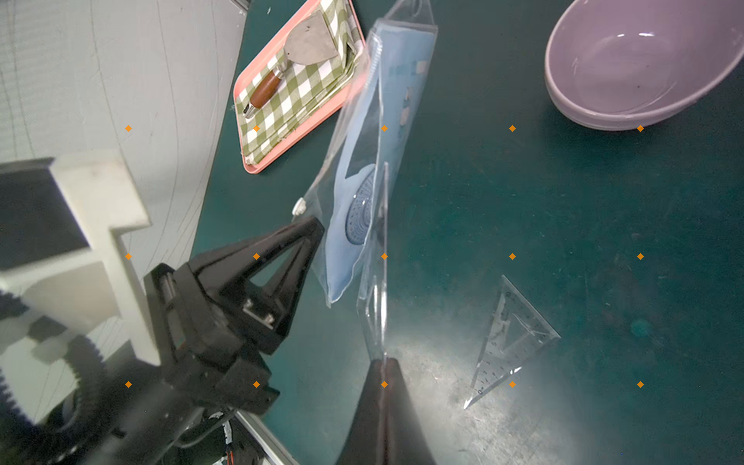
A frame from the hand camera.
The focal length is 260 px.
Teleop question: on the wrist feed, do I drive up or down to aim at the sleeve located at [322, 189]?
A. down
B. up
B
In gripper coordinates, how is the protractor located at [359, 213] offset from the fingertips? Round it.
Left: 2cm, then up: 1cm, then forward: 12cm.
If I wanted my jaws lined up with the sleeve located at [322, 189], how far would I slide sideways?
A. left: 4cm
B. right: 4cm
A
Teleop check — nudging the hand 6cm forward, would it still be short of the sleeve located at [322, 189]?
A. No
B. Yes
B
